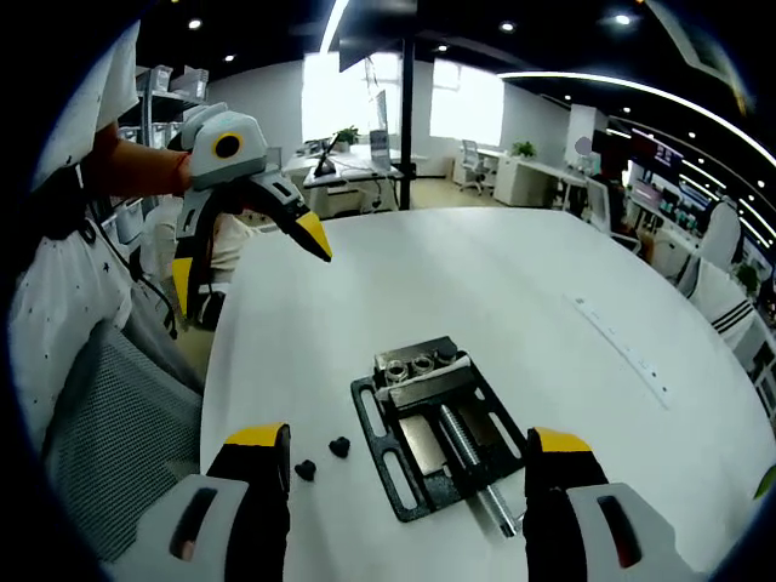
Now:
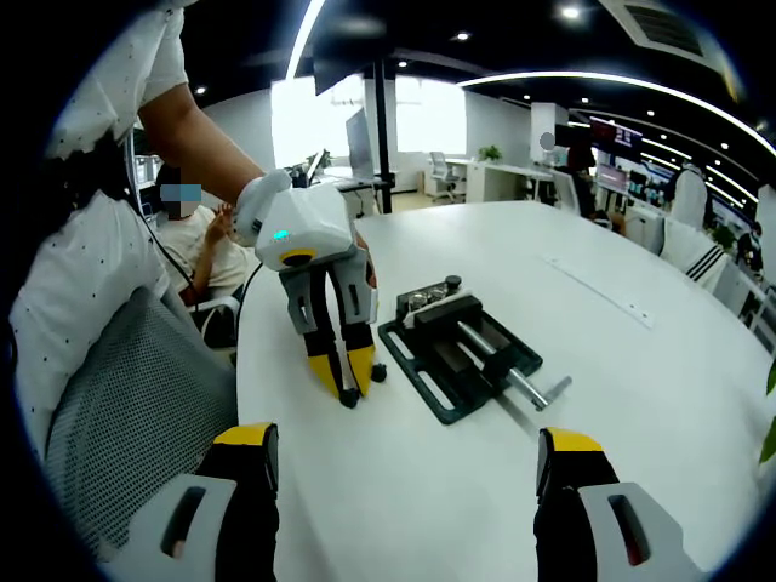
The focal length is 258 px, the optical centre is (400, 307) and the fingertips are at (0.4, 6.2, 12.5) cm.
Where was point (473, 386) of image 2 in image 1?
[440, 492]
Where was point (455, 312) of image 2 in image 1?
[439, 394]
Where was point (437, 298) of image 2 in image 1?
[422, 370]
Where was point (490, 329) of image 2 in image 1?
[480, 413]
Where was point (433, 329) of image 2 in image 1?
[409, 412]
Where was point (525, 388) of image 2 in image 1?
[498, 511]
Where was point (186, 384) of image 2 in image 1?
[149, 422]
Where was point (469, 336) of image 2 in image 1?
[451, 428]
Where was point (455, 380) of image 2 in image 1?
[421, 480]
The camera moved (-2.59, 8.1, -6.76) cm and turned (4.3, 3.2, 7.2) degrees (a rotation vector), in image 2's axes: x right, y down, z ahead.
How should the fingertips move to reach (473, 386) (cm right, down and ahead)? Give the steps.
Match in image 1: (440, 492)
Lens distortion: too large to triangulate
Depth by eye ~ 22.1 cm
Right of the camera ~ 6.7 cm
Down from the camera ~ 7.2 cm
From the fingertips = (right, down, depth) - fingertips = (6.7, 7.2, 22.1) - (0.4, 6.2, 12.5) = (6.3, 1.0, 9.6) cm
Between the fingers? no
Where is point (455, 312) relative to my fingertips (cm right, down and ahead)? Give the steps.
Match in image 1: (439, 394)
Lens distortion: small
Corrected for the turn = (439, 394) rotated by (-4.3, -3.2, -7.2) degrees = (437, 410)
Parallax in y = 410 - 312 = 98 px
Pixels from centre = 410 - 307 = 103 px
Depth = (focal length * move down - pixels from centre * move ahead) / parallax = (258 * 8.1 - 103 * (-6.76)) / 98 = (2089.8 - (-696.28)) / 98 = 2786.08 / 98 = 28.4 cm
Right of the camera = (x - centre x) * depth / focal length = (455 - 400) * 28.4 / 258 = 6.1 cm
Down from the camera = (y - centre y) * depth / focal length = (312 - 307) * 28.4 / 258 = 0.6 cm
From the fingertips = (right, down, depth) - fingertips = (6.1, 0.6, 28.4) - (0.4, 6.2, 12.5) = (5.7, -5.6, 15.9) cm
Between the fingers? no
